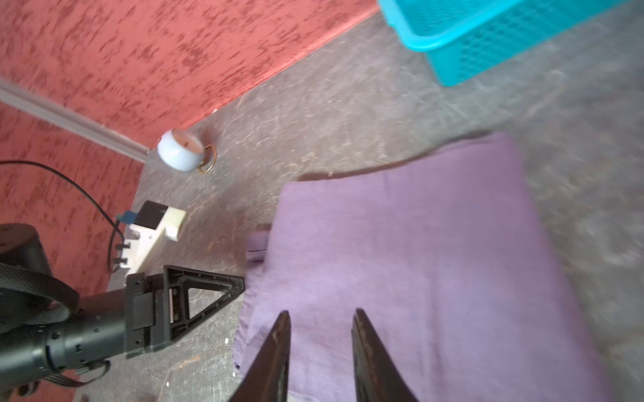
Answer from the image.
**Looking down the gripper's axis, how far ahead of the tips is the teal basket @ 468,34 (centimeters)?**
Approximately 17.3 centimeters.

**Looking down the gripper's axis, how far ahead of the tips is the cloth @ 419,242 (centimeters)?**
Approximately 13.8 centimeters.

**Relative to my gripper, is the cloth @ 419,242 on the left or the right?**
From what I can see, right.

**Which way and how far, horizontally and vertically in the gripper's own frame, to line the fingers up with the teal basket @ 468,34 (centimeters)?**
Go 13.4 centimeters right and 11.6 centimeters up.

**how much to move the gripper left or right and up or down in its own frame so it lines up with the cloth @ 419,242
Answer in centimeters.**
It's 11.3 centimeters right and 6.8 centimeters down in the gripper's frame.

